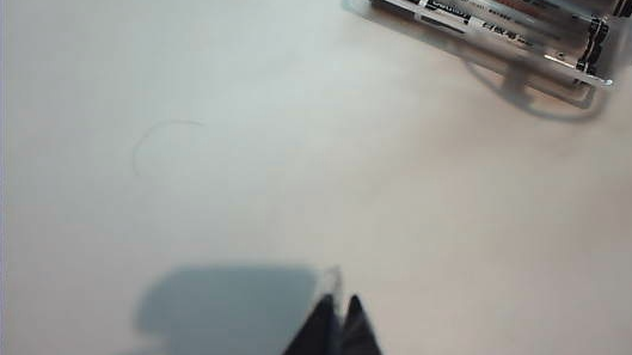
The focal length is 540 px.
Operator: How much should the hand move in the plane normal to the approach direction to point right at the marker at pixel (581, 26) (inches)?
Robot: Move the gripper 4.8 inches to the right and 1.6 inches down.
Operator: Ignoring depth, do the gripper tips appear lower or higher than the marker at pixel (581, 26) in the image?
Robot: In the image, the gripper tips appear lower than the marker at pixel (581, 26).
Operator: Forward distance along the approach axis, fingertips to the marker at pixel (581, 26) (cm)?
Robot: About 24.7 centimeters.
